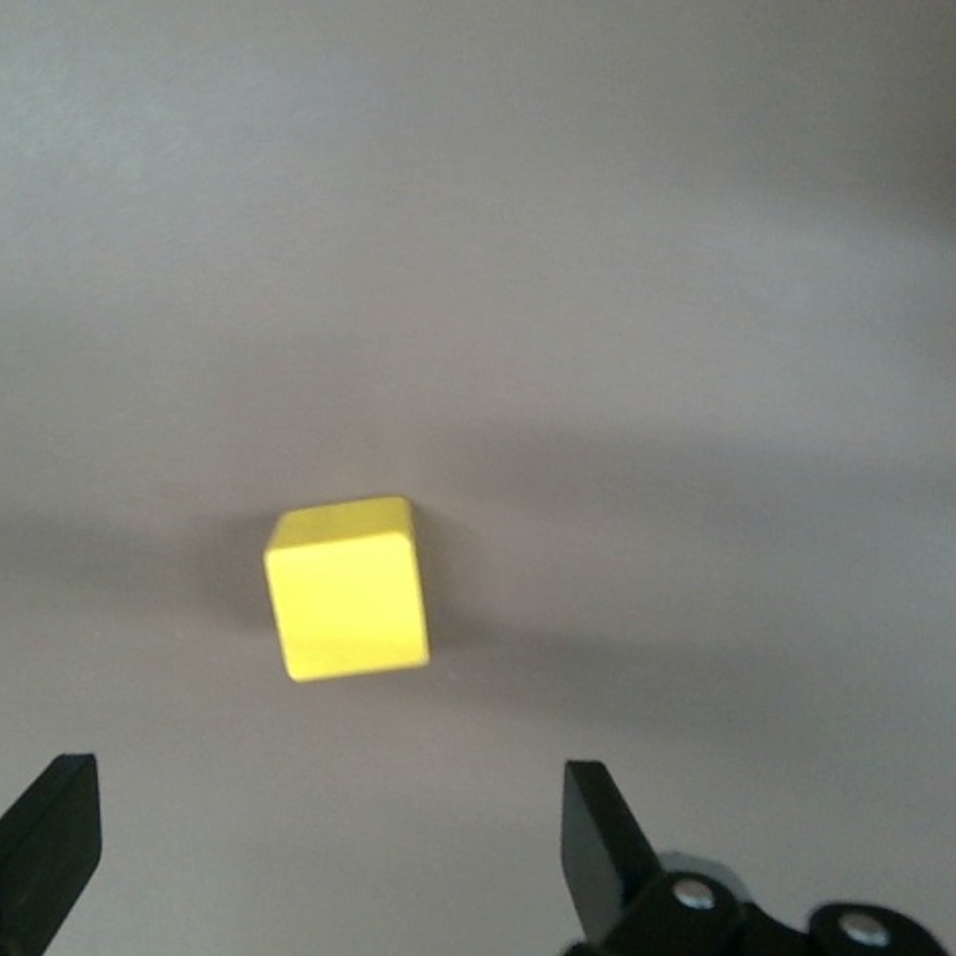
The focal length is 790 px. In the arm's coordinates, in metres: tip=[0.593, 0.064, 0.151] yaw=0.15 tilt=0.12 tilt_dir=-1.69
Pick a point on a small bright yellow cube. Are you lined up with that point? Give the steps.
Small bright yellow cube: at (341, 559)
Spot straight below the gripper: (365, 594)
Gap right in the image ≈ -0.008 m
Gap up in the image ≈ 0.012 m
Image right, in the arm's axes = (cos(yaw), sin(yaw)) = (cos(0.15), sin(0.15)) = (0.989, 0.149)
Image up, in the arm's axes = (-sin(yaw), cos(yaw)) = (-0.149, 0.989)
Move = gap right × image right + gap up × image up = -0.008 × (0.989, 0.149) + 0.012 × (-0.149, 0.989) = (-0.010, 0.011) m
Goal = tip + move = (0.593, 0.064) + (-0.010, 0.011) = (0.583, 0.075) m
Length of the move = √((-0.010)² + 0.011²) = 0.015 m
Lined up (within 0.02 m)? 0.015 < 0.02, so yes
